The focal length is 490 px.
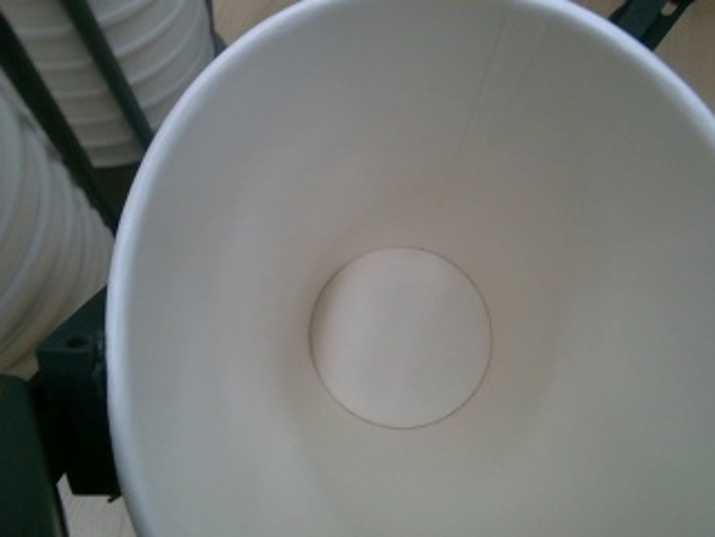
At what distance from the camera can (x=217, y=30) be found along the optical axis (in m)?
0.24

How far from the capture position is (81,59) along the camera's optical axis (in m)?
0.14

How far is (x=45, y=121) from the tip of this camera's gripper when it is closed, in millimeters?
97

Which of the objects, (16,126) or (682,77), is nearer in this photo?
(16,126)

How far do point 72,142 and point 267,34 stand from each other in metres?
0.09

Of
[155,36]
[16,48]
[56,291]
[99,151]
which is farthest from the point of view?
[99,151]

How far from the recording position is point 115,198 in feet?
0.64

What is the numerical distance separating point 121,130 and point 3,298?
0.09m

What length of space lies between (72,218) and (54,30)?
2.09 inches

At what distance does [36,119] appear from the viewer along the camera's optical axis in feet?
0.39

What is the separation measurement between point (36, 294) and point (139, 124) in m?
0.08

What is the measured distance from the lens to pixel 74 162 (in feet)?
0.45

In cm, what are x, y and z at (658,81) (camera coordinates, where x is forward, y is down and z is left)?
(6.8, -2.6, -4.1)

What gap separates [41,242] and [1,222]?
1.7cm

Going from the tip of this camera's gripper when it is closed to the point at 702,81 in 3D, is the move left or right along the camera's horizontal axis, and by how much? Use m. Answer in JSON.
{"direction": "right", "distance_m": 0.194}

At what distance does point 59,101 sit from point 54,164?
4.5 centimetres

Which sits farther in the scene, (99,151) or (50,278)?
(99,151)

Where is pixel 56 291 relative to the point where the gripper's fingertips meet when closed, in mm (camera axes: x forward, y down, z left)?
(13, 0, 87)

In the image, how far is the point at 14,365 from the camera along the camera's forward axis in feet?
0.39

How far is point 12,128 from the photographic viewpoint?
104mm

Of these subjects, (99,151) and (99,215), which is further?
(99,151)

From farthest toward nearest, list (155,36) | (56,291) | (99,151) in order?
1. (99,151)
2. (155,36)
3. (56,291)

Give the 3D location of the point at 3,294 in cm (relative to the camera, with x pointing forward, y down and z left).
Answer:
(10.5, 0.6, 7.9)

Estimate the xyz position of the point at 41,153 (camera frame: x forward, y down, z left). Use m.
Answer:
(0.119, -0.029, 0.080)

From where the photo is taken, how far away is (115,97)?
0.16m

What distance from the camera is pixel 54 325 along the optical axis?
128 millimetres
